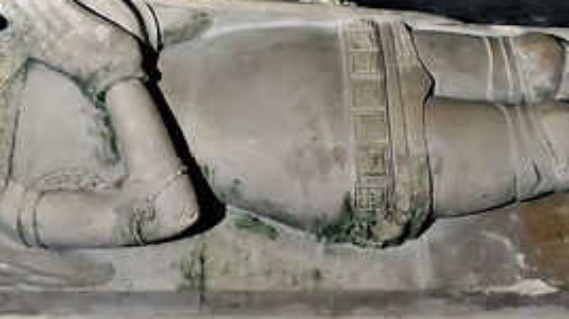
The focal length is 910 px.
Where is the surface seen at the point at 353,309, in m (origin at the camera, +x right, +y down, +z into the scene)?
(0.21, 0.46, 2.80)

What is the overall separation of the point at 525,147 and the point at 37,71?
1.41 m

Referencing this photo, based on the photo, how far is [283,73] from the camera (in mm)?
2605

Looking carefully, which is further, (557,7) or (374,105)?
(557,7)

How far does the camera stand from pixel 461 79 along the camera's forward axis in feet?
8.89

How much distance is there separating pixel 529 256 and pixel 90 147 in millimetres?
1360

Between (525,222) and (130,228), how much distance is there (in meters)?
1.25

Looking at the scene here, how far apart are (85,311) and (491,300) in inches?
49.0

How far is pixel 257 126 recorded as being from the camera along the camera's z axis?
2.54 m

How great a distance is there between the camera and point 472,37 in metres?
2.81

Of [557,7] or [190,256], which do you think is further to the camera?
[557,7]

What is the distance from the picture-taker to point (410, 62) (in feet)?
8.75

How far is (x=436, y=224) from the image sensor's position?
113 inches

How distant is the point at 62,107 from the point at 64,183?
8.6 inches

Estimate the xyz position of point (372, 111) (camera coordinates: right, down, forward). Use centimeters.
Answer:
(25, -14, 255)

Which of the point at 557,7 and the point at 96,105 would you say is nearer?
the point at 96,105

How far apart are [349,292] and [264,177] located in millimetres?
476

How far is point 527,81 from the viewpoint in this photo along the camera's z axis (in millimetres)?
2725

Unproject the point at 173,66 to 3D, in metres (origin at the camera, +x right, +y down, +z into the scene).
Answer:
(-0.33, -0.28, 2.68)

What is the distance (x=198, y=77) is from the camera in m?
2.64

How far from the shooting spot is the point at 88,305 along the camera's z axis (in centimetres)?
278
